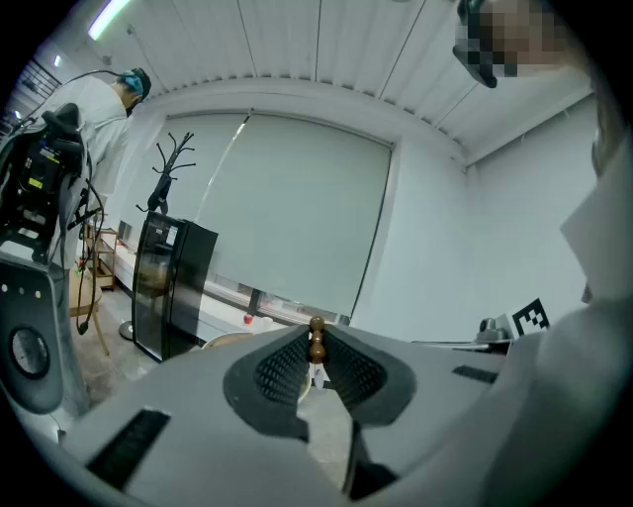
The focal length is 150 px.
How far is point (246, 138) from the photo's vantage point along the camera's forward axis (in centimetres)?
138.4

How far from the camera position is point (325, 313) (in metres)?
1.557

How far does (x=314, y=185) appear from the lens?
1.386 metres

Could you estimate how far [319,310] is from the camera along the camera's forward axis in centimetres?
154.9

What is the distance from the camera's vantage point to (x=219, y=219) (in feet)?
4.286

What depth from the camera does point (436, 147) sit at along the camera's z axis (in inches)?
49.98

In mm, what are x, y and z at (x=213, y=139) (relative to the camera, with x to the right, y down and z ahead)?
(-1300, -1417, 1359)

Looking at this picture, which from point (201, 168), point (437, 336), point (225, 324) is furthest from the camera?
point (201, 168)

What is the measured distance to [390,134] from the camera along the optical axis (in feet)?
4.449

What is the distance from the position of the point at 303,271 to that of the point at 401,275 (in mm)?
855

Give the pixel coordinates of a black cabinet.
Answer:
(172,282)

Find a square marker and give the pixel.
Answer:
[532,317]

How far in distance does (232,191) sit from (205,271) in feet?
2.735

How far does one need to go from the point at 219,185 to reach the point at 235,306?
4.170ft

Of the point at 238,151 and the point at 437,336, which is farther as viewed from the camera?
the point at 238,151

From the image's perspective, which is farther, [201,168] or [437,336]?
[201,168]

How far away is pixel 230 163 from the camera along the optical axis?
1.351 m

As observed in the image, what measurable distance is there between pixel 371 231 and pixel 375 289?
1.867ft

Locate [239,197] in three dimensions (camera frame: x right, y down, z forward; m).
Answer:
(-0.771, -0.548, 1.333)
